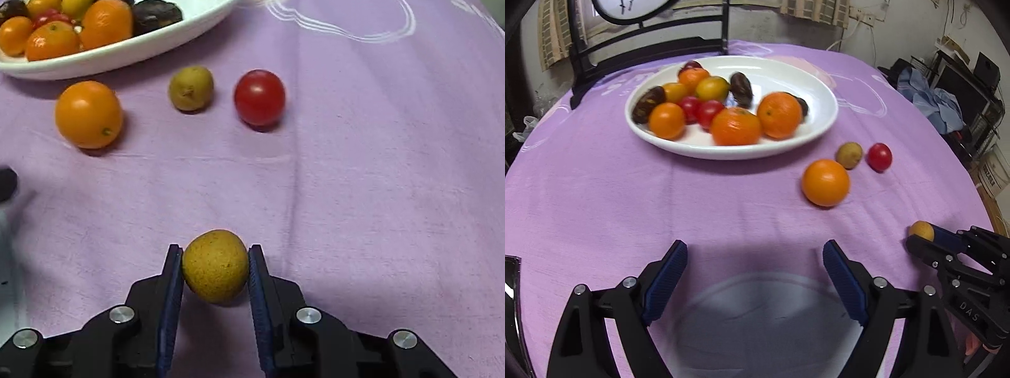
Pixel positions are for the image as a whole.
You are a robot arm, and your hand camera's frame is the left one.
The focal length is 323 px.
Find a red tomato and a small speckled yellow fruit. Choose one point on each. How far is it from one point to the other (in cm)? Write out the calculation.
Red tomato: pixel (260, 98), depth ≈ 16.3 cm
Small speckled yellow fruit: pixel (215, 265), depth ≈ 10.6 cm
Difference in the image plane ≈ 7.4 cm
Depth difference = 16.3 - 10.6 = 5.7 cm
Total distance = sqrt(difference in the image plane^2 + depth difference^2) = sqrt(7.4^2 + 5.7^2) = 9.3 cm
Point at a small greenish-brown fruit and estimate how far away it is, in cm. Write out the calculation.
Pixel: (191, 88)
Edges: (191, 66), (191, 113)
Span in the image = 113 - 66 = 47 px
True span ≈ 2.7 cm
Distance = focal length * true span / span in the image = 323 * 2.7 / 47 = 18.6 cm
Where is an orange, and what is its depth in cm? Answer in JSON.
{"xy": [89, 114], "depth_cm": 15.5}
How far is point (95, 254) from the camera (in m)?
0.137
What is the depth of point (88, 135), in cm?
16.0
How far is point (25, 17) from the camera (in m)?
0.239
